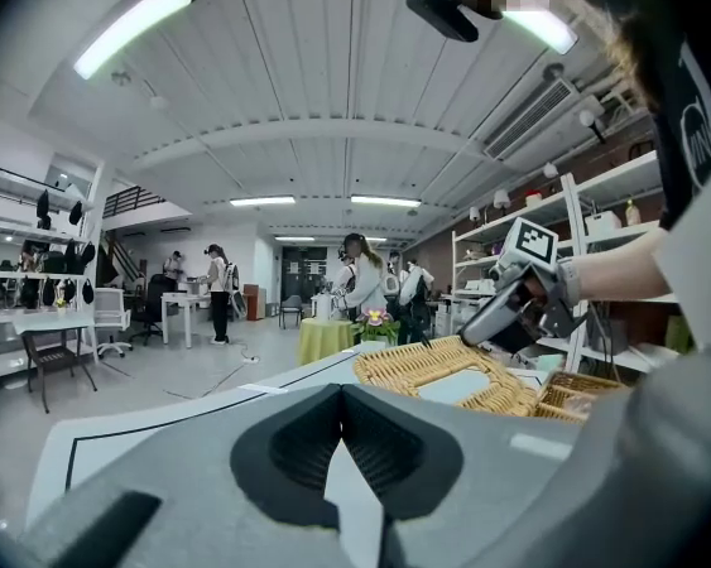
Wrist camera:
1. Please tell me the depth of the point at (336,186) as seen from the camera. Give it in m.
Around 3.459 m.
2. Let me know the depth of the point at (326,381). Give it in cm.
The point at (326,381) sits about 37.7 cm away.
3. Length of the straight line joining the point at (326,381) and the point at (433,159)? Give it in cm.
About 328.7 cm, straight-line.
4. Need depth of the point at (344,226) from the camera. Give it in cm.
Roughly 495.1 cm from the viewpoint.
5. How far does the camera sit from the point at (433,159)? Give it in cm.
255.3 cm or so.
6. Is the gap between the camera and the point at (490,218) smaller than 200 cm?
No.
